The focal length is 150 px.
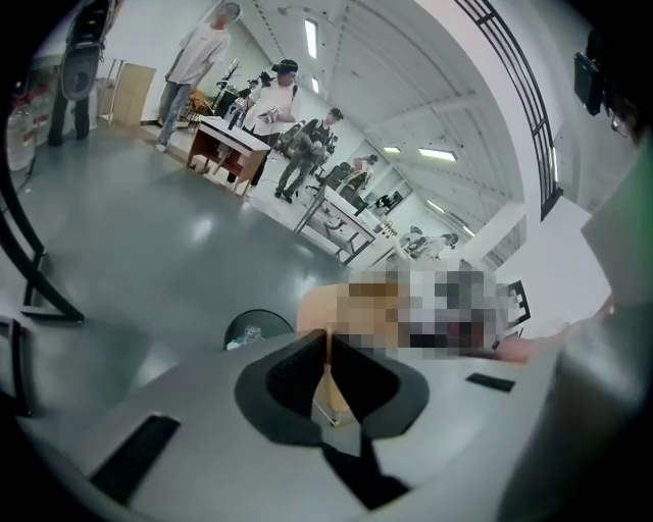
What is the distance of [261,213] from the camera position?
128.0 centimetres

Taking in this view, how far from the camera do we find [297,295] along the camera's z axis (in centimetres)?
97.3

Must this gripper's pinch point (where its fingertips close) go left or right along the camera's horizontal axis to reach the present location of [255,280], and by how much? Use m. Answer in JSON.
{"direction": "left", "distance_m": 0.426}

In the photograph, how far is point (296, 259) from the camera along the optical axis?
3.937 ft

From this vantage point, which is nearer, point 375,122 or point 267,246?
point 267,246

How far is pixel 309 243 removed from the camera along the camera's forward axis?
1491 mm

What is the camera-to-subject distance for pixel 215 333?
1.726 feet

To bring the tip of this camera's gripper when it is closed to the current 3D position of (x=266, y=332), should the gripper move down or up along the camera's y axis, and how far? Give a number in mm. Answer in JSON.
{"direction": "down", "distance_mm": 197}

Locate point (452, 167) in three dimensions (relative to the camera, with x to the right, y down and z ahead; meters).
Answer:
(3.017, -2.275, 2.803)

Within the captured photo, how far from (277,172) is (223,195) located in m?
2.68

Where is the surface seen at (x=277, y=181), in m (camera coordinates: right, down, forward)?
(-1.054, -1.623, 2.870)

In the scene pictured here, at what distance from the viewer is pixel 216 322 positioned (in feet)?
1.83

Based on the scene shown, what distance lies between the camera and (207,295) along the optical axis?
1.969ft

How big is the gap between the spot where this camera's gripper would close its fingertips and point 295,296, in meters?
0.89

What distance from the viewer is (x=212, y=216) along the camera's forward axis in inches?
34.98

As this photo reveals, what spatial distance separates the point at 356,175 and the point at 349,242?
177.4cm

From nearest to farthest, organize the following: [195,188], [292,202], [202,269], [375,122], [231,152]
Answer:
[202,269]
[195,188]
[231,152]
[292,202]
[375,122]

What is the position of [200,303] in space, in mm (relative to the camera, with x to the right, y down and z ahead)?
(-568, 189, 556)

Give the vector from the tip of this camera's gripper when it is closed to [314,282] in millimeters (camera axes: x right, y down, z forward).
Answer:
(-112, 114, 1045)

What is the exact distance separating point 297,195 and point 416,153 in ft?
12.84

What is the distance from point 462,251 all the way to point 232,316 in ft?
8.85

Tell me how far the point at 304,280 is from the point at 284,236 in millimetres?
459

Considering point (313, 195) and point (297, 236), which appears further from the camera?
point (313, 195)

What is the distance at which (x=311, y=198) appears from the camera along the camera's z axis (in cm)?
365.2

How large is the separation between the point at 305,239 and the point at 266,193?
4.683 feet

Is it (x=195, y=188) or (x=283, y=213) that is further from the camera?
(x=283, y=213)

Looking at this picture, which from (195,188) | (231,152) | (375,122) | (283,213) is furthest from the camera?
(375,122)
